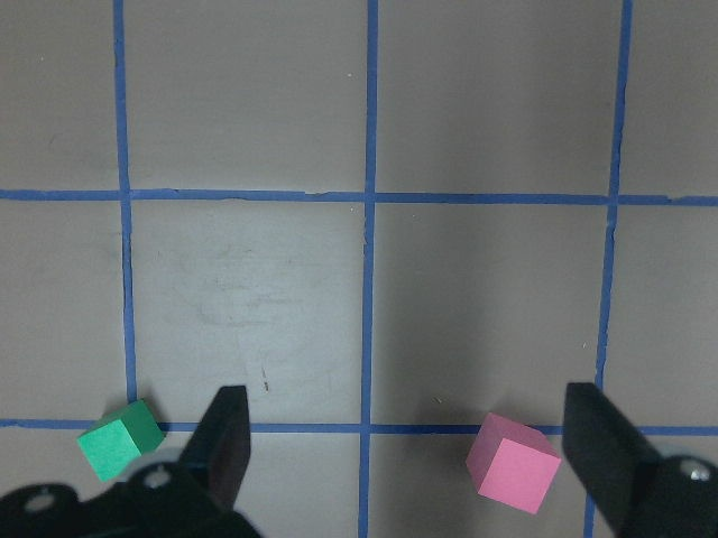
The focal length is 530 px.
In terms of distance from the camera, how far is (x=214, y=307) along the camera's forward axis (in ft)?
1.711

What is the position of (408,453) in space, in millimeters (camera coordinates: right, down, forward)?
(42, 192, 541)

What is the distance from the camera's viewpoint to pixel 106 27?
488mm

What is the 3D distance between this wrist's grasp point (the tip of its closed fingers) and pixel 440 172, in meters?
0.376

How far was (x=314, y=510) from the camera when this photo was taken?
549 millimetres

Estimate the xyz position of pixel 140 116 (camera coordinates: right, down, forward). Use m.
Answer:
(-0.216, -0.144, 0.498)

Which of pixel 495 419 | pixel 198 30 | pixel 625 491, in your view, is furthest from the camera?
pixel 495 419

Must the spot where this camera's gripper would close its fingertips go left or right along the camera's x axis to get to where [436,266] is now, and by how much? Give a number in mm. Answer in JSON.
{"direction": "right", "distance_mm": 56}

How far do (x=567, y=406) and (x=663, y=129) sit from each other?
462 millimetres

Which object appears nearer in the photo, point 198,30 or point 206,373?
point 198,30

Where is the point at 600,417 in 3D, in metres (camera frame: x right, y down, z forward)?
(0.054, 0.035, 0.121)

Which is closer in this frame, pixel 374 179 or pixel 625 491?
pixel 625 491

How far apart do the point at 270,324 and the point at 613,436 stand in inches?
17.22

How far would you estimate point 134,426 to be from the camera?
496 millimetres

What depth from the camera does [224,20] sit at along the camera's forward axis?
1.601ft

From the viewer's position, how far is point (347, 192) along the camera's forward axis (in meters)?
0.509

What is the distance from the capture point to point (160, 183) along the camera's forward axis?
506 mm

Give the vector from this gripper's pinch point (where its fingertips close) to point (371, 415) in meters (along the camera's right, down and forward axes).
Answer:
(-0.008, 0.113, 0.377)

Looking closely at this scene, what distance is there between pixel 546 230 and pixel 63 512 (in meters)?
0.488

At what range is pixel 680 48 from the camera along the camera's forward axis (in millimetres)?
495

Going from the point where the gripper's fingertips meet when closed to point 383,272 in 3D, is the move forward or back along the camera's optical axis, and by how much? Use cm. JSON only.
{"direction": "forward", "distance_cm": 35.9}

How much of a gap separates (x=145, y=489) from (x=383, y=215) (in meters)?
0.430

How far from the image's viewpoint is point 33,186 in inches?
19.89

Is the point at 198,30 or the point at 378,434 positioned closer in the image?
the point at 198,30

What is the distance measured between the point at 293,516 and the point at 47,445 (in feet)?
0.864

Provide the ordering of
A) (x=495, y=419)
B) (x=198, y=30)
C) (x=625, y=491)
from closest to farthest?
(x=625, y=491), (x=198, y=30), (x=495, y=419)

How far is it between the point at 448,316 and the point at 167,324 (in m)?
0.280
